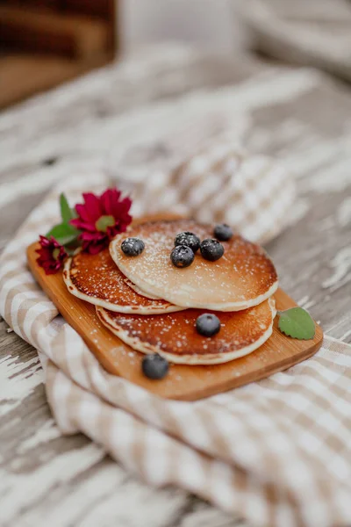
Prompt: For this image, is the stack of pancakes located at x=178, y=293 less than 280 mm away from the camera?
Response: No.

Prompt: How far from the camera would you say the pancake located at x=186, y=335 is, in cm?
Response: Maybe 48.4 cm.

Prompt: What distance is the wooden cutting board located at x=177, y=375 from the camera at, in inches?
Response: The wooden cutting board located at x=177, y=375 sits about 18.5 in away.

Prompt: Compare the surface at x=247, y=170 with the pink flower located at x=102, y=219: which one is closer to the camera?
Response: The pink flower located at x=102, y=219 is closer to the camera.

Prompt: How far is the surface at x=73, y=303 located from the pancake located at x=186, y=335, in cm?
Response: About 8.5 cm.

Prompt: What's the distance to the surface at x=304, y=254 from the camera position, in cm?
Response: Close to 63.8 cm.

